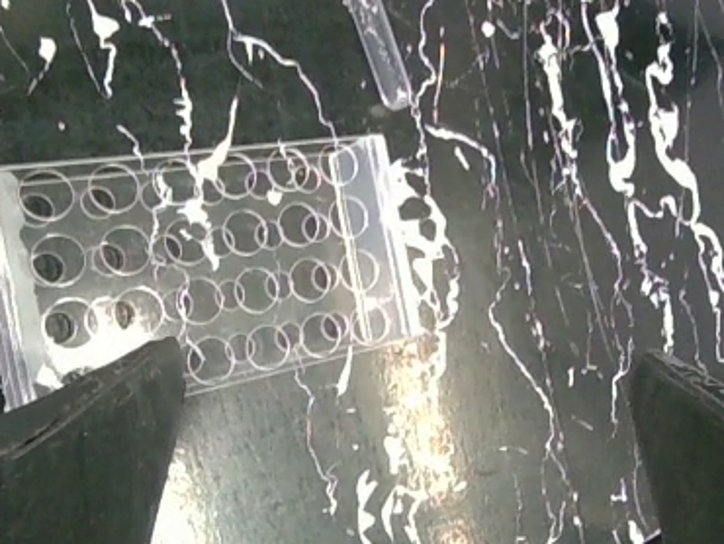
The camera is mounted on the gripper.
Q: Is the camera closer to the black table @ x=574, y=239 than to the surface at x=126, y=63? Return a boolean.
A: False
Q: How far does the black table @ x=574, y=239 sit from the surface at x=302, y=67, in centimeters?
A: The vector from the surface at x=302, y=67 to the black table @ x=574, y=239 has a length of 15.3 cm.
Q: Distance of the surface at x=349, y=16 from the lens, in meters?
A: The surface at x=349, y=16 lies at roughly 0.314 m from the camera.
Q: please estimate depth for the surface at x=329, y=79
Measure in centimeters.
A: From the lens, the surface at x=329, y=79 is about 30.7 cm away.
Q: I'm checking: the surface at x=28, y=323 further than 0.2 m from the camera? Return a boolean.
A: True
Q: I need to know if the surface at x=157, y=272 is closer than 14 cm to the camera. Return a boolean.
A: False
